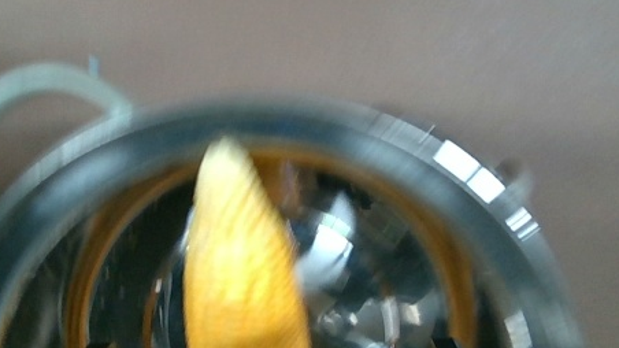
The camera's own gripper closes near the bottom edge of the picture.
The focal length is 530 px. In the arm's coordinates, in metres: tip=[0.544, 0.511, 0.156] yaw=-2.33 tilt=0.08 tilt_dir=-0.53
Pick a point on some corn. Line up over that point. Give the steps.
Corn: at (247, 317)
Where the gripper would land: (284, 305)
Offset right in the picture ≈ -0.013 m
Offset up in the picture ≈ -0.002 m
Picture right, in the arm's axes = (cos(yaw), sin(yaw)) = (cos(-2.33), sin(-2.33)) = (-0.688, -0.725)
Picture up, in the arm's axes = (-sin(yaw), cos(yaw)) = (0.725, -0.688)
Move = offset right × picture right + offset up × picture up = -0.013 × (-0.688, -0.725) + (-0.002) × (0.725, -0.688) = (0.007, 0.011) m
Target = tip + move = (0.544, 0.511) + (0.007, 0.011) = (0.551, 0.522) m
Length of the move = √(0.007² + 0.011²) = 0.013 m
Lined up before the move (within 0.02 m)? 0.013 < 0.02, so yes
